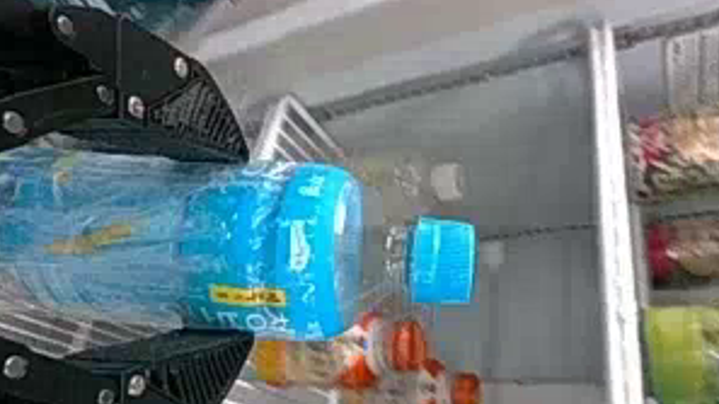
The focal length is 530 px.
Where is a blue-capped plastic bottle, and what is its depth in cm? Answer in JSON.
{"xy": [260, 250], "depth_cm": 17.6}
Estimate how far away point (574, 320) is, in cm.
63.1
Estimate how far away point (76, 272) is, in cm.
18.2
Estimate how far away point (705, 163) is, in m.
0.348
